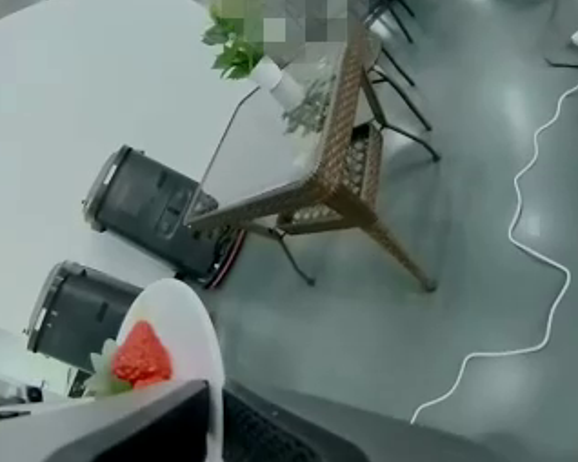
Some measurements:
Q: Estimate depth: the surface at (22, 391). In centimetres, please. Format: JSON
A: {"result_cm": 16.3}
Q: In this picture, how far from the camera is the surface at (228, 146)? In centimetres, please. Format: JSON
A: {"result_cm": 100.1}
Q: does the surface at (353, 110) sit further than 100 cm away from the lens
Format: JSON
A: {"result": false}
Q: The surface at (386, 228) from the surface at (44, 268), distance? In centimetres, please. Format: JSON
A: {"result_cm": 214.5}
